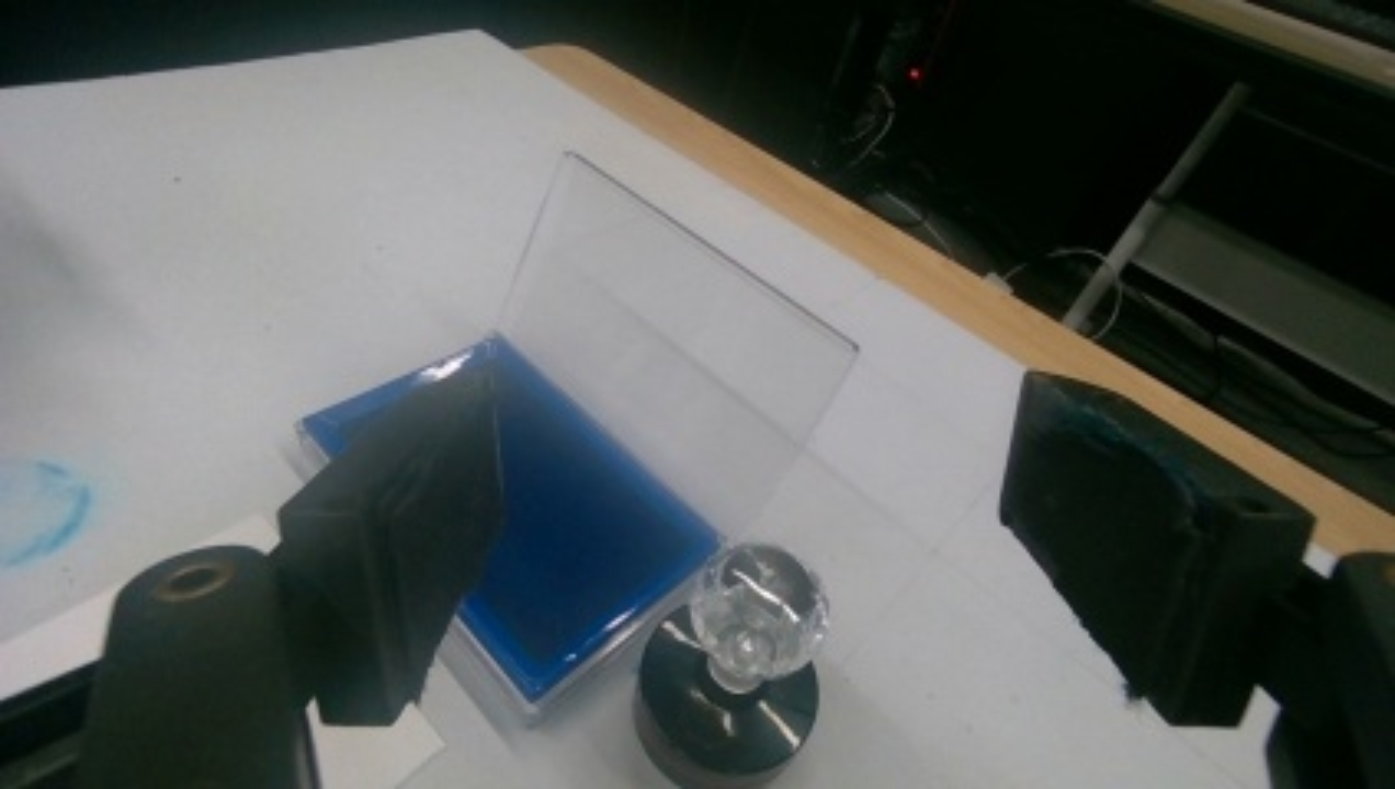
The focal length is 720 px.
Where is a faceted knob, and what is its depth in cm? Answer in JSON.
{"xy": [758, 603], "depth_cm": 16.7}
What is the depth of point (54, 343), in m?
0.28
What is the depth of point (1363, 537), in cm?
35.1
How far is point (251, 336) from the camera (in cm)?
29.6
